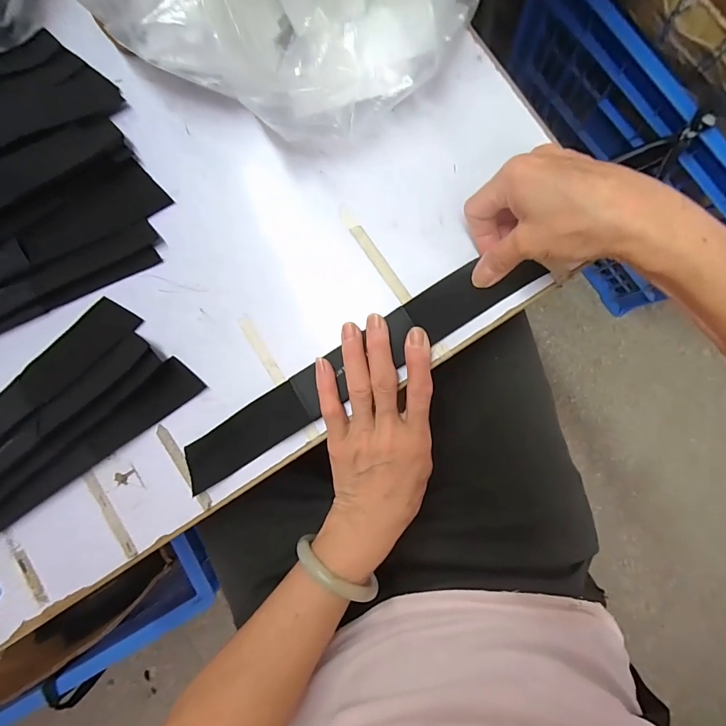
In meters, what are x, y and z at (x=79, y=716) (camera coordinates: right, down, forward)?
(-0.887, 1.106, 1.230)

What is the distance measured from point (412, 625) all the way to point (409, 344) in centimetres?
22.1

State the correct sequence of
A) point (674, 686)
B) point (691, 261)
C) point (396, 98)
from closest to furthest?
point (691, 261)
point (396, 98)
point (674, 686)

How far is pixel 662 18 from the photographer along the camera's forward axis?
53.1 centimetres

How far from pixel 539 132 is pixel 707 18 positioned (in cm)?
43.8

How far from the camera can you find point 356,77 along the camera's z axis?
28.1 cm

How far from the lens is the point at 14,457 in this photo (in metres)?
0.305

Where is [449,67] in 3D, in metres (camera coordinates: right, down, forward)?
(0.068, -0.232, 0.309)

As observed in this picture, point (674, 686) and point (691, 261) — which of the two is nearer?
point (691, 261)

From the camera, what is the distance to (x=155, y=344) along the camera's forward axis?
1.046 ft

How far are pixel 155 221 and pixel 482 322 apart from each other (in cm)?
27.9

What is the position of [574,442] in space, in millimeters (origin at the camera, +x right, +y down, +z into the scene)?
(542, 204, 1008)

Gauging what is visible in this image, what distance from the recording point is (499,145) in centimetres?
30.3

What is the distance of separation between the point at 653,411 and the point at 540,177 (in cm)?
102.4

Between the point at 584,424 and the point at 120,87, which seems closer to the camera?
the point at 120,87

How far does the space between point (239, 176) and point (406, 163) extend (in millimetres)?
138

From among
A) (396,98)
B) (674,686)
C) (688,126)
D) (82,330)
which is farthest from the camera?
(674,686)

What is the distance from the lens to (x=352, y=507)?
292mm

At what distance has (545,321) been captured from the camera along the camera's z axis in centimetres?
101.6

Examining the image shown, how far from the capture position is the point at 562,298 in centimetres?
101.9

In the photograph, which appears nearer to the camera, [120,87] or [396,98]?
[396,98]

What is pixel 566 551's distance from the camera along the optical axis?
34.8cm

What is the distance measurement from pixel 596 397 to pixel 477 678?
0.907 meters
